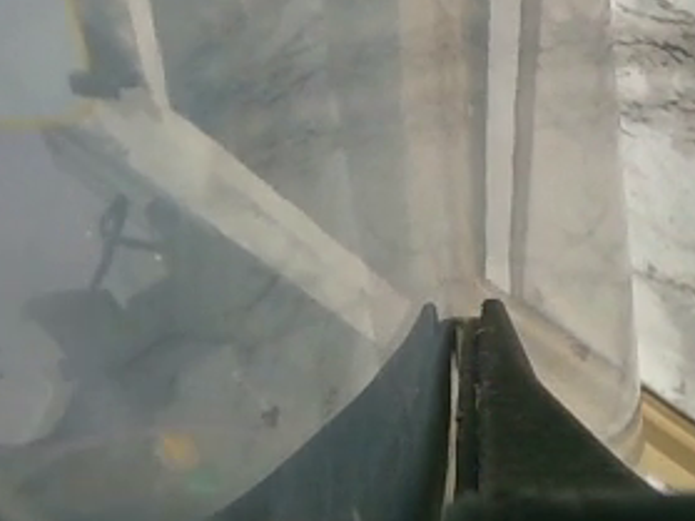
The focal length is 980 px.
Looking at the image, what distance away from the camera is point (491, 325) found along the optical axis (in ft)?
0.411

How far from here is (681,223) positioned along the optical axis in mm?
317

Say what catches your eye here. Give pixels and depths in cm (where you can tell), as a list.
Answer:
- pane (330, 58)
- frame rail (693, 449): 36.2 cm

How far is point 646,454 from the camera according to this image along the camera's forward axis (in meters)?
0.375

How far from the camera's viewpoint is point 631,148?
0.318 meters

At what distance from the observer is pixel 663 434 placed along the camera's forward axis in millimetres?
372
